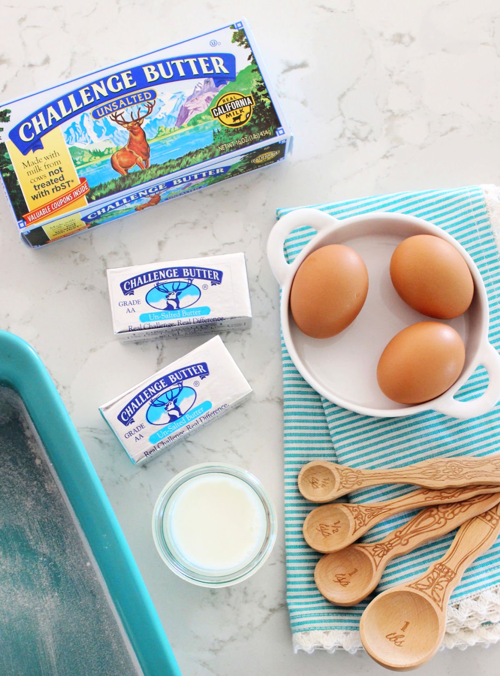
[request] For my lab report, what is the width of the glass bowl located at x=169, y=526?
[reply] 0.071 metres
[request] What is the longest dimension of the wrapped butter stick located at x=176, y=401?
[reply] 0.081 metres
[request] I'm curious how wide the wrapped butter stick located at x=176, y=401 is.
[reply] 0.040 metres
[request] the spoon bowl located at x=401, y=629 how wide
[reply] 0.046 metres
